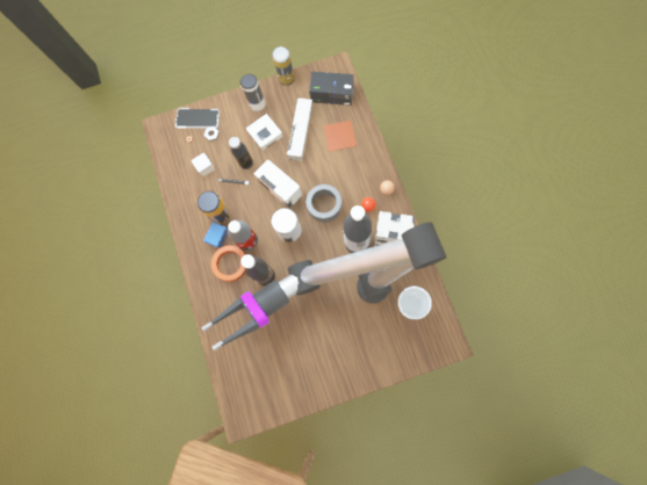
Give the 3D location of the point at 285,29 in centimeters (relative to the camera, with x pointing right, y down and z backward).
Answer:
(-20.6, -114.2, -239.7)

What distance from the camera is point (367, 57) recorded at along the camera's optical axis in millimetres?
2322

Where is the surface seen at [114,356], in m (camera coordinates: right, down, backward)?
(-0.952, 0.521, -2.040)

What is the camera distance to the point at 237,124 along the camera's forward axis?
1.470 metres

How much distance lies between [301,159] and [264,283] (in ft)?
1.357

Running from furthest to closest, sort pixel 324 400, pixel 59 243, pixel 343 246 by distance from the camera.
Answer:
1. pixel 59 243
2. pixel 343 246
3. pixel 324 400

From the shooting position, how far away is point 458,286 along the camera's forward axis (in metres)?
2.008

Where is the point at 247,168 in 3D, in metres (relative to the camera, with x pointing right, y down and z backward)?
(-0.241, -0.235, -1.426)

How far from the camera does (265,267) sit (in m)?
1.200

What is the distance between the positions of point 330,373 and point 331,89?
0.863m

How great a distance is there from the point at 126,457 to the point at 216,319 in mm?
1175

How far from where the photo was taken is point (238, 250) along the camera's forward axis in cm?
134.2

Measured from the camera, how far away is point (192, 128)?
4.838ft

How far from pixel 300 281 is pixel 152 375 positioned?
1.173 m

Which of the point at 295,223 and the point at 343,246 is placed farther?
the point at 343,246

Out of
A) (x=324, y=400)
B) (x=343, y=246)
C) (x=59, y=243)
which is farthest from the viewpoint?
(x=59, y=243)

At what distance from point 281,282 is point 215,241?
267mm

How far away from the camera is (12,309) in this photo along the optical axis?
2127mm

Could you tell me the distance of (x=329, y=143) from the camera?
1.429 metres

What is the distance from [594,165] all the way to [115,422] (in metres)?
2.497

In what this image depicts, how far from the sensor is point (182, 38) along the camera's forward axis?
2426 mm

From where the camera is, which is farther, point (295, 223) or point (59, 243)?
point (59, 243)
